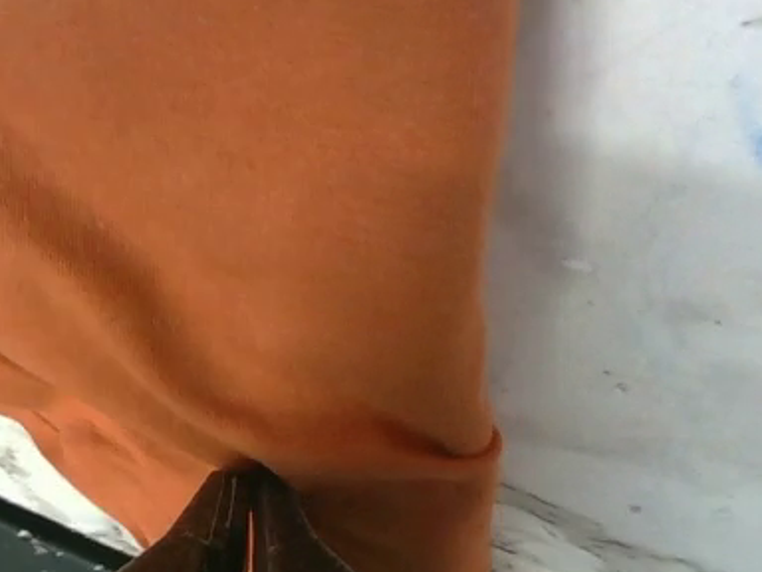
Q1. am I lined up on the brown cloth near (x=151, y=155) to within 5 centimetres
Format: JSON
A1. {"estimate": false}

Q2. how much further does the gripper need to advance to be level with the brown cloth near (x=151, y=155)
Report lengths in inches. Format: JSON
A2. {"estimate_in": 0.3}

